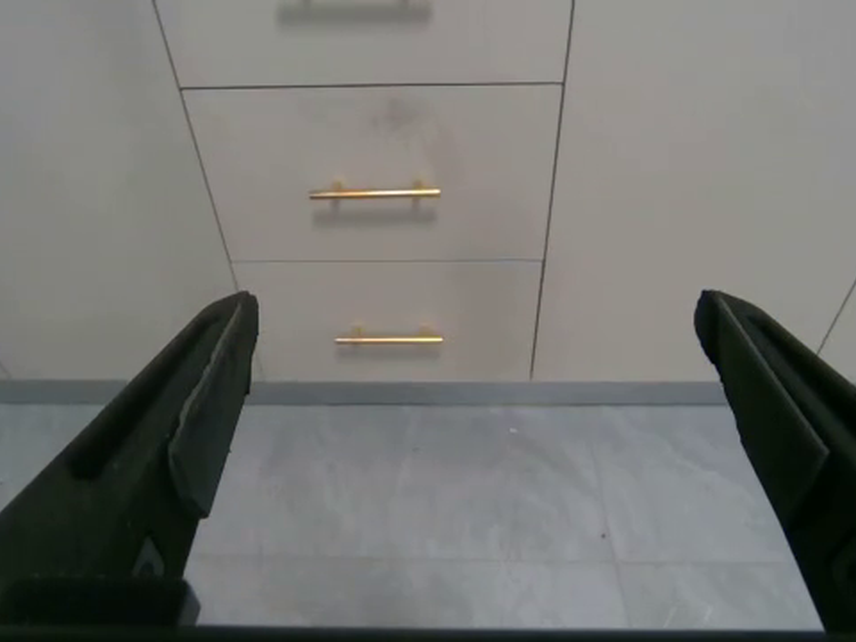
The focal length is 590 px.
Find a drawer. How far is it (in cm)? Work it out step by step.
Position in the image: (459, 139)
Endpoints: (207, 172), (551, 172)
Apparent size = 551 - 207 = 344 px
Actual size ≈ 42.1 cm
Depth = focal length · actual size / apparent size = 590 · 42.1 / 344 = 72.2 cm
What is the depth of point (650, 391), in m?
0.975
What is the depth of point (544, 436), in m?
0.927
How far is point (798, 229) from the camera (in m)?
0.777
